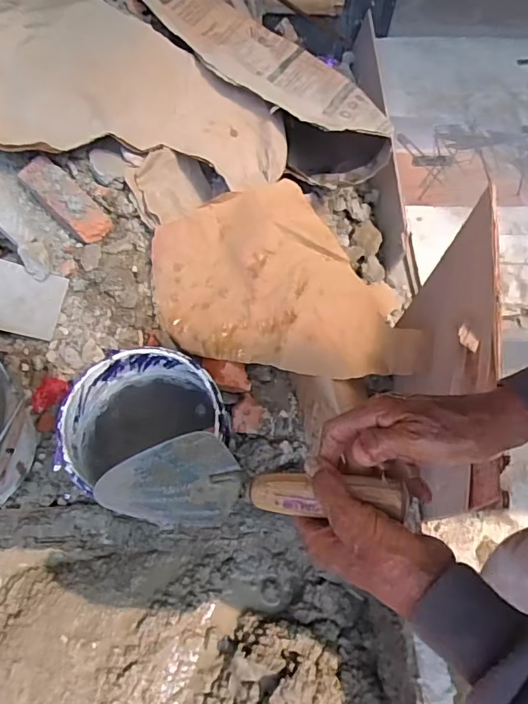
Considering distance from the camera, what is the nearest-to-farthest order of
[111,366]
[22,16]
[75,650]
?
[111,366] < [22,16] < [75,650]

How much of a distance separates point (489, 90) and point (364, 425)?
4.345ft

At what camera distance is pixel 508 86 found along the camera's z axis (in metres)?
1.339

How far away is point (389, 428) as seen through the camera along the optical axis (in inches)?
14.38

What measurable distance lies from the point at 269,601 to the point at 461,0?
64.52 inches

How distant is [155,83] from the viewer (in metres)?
0.796

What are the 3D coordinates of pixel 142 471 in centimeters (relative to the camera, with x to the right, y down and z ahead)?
(-11.1, 10.9, 45.8)

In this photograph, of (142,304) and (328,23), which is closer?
(142,304)

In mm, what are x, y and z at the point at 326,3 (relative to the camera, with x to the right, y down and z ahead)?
(154, -858, 1233)

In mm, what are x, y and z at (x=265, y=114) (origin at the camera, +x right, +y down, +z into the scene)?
(2, -401, 848)

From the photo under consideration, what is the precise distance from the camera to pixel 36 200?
2.357 feet

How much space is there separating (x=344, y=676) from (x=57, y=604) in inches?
18.41

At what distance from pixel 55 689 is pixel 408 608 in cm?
70.7

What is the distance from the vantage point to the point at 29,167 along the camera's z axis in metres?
0.689

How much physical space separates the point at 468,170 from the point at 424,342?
65.3 cm

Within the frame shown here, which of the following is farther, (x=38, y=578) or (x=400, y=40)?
(x=400, y=40)

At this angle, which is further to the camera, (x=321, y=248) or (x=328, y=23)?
(x=328, y=23)

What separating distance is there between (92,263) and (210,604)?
569 millimetres

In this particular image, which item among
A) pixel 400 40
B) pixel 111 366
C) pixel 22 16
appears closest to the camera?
pixel 111 366

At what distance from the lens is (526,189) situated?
1.191 m

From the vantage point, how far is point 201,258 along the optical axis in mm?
764

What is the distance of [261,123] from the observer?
2.804 feet

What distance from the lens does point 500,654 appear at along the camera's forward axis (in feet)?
0.881
